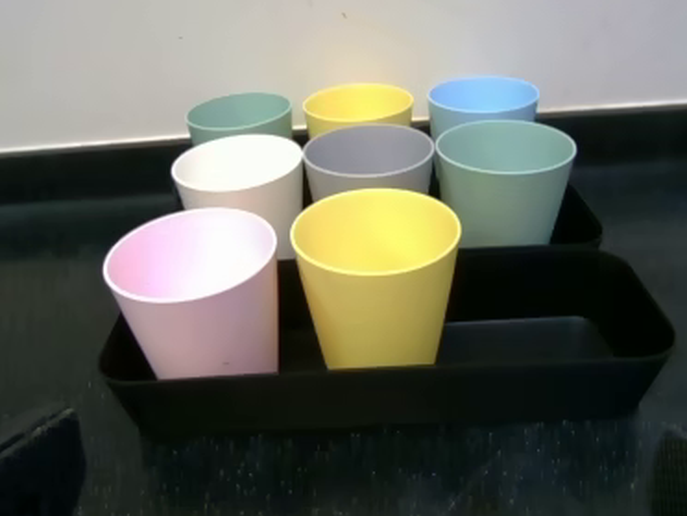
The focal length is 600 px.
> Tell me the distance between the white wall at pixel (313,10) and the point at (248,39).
53 mm.
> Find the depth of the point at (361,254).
300 mm.
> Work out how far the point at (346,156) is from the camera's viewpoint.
365 mm.
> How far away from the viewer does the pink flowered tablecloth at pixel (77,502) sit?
Not in frame.
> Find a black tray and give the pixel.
(569,368)
